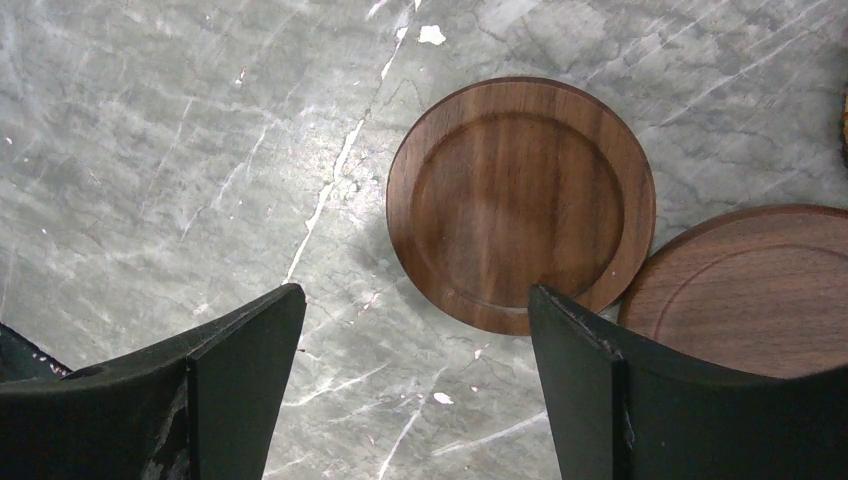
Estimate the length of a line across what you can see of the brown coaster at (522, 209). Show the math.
Actual size: about 8.8 cm
Opposite edges: (394, 245), (646, 160)
Size in the image = sqrt((646 - 394)^2 + (245 - 160)^2) = 266 px
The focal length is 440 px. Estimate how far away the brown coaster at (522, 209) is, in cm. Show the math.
Depth = focal length * actual size / size in the image = 440 * 8.8 / 266 = 14.6 cm
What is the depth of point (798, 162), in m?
0.126
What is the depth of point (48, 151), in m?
0.198
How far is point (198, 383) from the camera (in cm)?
8.3
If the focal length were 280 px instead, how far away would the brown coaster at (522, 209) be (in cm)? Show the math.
Depth = focal length * actual size / size in the image = 280 * 8.8 / 266 = 9.3 cm
